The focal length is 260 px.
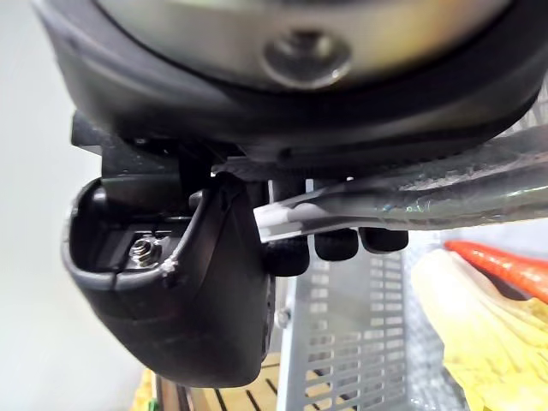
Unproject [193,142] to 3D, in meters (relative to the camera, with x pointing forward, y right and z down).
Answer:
(0.065, -0.021, -0.017)

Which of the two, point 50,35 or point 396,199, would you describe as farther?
point 396,199

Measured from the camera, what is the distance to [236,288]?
77 millimetres

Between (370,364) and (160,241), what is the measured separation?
0.846 ft

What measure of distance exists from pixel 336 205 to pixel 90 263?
0.072 meters

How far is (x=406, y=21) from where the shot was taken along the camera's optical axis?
0.043m

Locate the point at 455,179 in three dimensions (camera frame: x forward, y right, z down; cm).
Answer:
(7.0, 4.8, -0.8)

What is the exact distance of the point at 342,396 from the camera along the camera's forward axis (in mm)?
222

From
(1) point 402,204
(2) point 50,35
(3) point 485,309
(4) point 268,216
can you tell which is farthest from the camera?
(3) point 485,309

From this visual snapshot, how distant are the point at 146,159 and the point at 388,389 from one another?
0.986ft

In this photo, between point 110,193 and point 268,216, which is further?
point 268,216

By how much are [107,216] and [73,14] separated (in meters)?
0.044

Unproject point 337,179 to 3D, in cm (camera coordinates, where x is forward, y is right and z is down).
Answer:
(9.0, 2.1, -1.0)

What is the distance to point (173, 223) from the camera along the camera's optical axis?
2.68 inches

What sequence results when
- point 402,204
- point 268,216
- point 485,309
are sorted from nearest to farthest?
1. point 402,204
2. point 268,216
3. point 485,309

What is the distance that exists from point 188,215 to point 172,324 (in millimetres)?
26

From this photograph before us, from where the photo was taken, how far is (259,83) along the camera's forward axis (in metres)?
0.052

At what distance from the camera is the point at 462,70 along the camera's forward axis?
0.050 meters

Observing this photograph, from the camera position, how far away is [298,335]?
8.19 inches

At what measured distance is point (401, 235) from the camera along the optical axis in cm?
12.7

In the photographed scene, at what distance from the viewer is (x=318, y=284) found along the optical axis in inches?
9.17

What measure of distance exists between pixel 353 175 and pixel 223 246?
4.6 cm

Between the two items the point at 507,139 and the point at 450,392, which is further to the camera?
the point at 450,392
